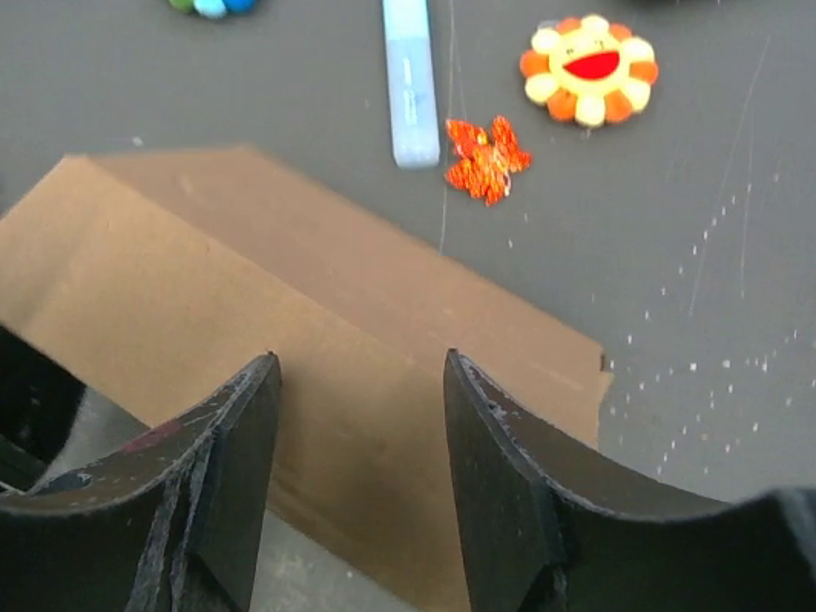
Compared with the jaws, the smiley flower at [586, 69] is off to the right.
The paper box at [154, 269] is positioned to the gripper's left.
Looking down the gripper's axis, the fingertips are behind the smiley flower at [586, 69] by 19.9 centimetres.
